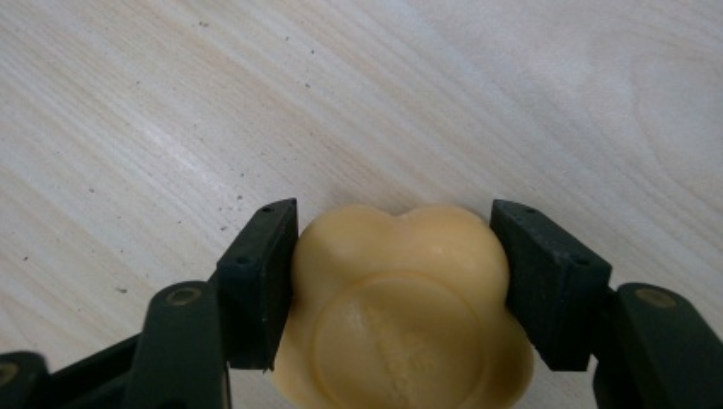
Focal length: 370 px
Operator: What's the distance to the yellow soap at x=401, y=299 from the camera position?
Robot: 74 millimeters
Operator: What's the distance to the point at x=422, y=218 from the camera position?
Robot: 81 millimeters
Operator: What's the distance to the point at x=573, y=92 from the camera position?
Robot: 107 millimeters
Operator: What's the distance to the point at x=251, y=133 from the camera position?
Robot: 121 millimeters
